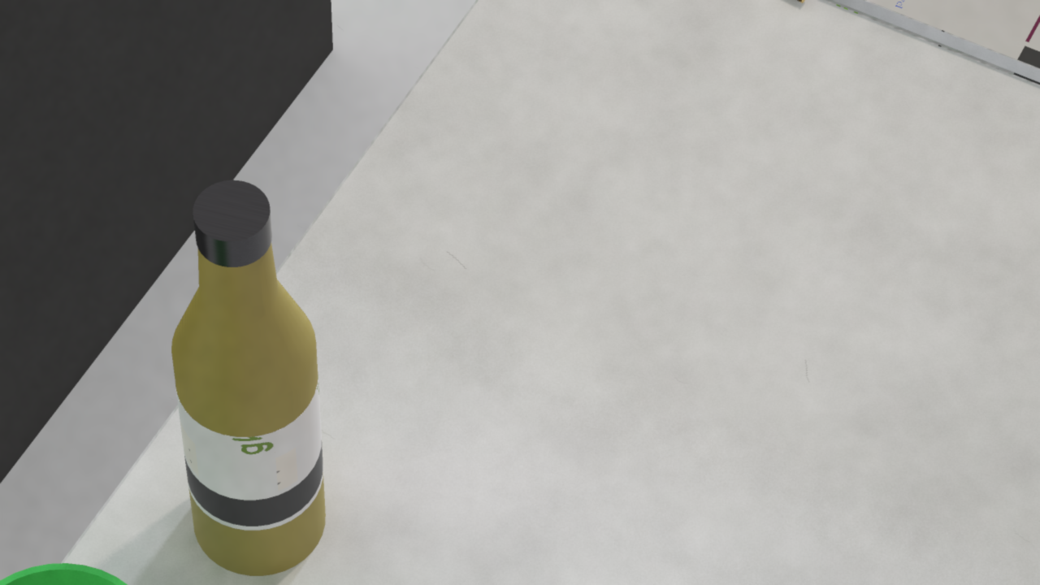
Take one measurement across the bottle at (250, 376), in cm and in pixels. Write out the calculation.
Physical size ≈ 5.9 cm
Opposite edges: (175, 386), (317, 369)
Apparent size = sqrt((317 - 175)^2 + (386 - 369)^2) = 143 px
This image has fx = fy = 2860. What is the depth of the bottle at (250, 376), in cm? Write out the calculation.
Distance = focal length * physical size / apparent size = 2860 * 5.9 / 143 = 118.0 cm
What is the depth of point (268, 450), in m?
1.200
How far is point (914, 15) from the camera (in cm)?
147.0
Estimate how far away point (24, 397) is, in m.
2.058
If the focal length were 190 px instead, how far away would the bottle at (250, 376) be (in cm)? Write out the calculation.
Distance = focal length * physical size / apparent size = 190 * 5.9 / 143 = 7.8 cm
